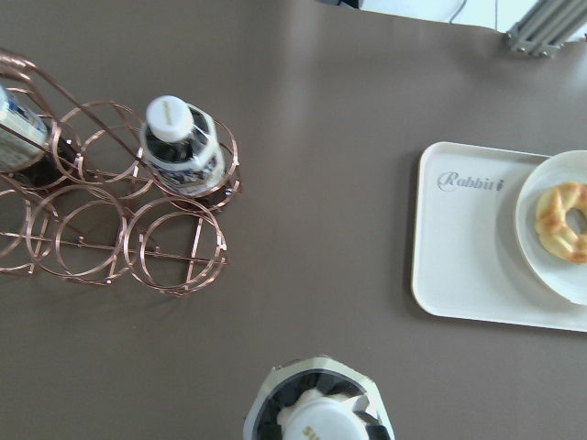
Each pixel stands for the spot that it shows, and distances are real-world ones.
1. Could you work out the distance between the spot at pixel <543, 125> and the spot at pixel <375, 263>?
~307 millimetres
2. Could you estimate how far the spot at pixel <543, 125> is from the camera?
Roughly 577 millimetres from the viewpoint.
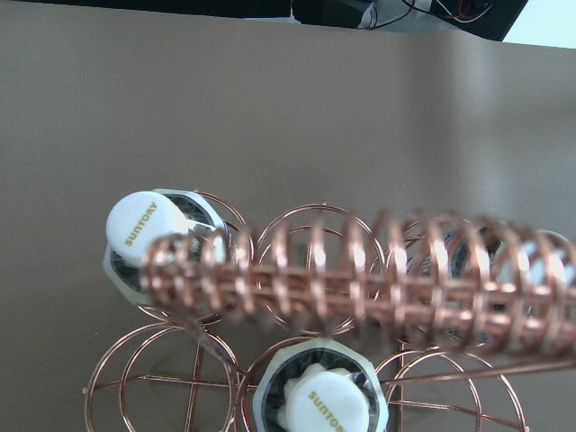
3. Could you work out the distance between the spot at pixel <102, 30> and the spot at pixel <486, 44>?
~429 millimetres
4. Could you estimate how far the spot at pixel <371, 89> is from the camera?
Roughly 449 millimetres from the viewpoint.
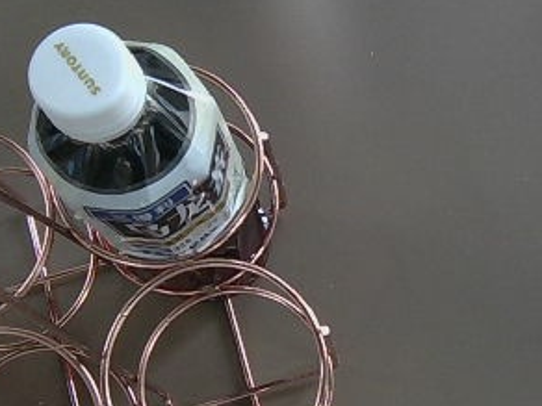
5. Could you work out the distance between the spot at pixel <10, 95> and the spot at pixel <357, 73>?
~193 millimetres
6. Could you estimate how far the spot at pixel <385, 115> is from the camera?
Roughly 470 millimetres from the viewpoint.
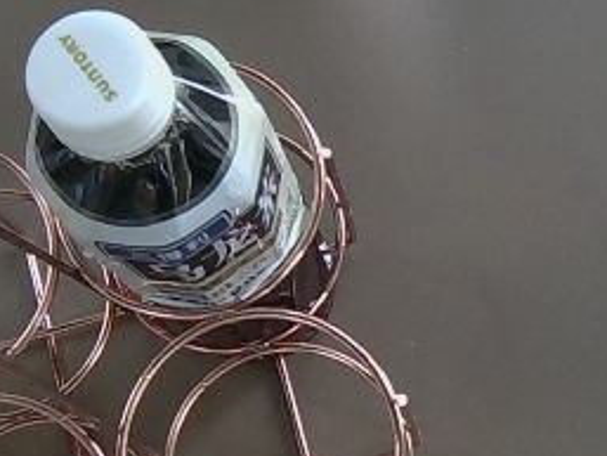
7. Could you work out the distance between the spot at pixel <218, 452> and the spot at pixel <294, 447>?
~31 millimetres
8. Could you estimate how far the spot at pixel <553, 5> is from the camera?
Roughly 483 millimetres from the viewpoint.
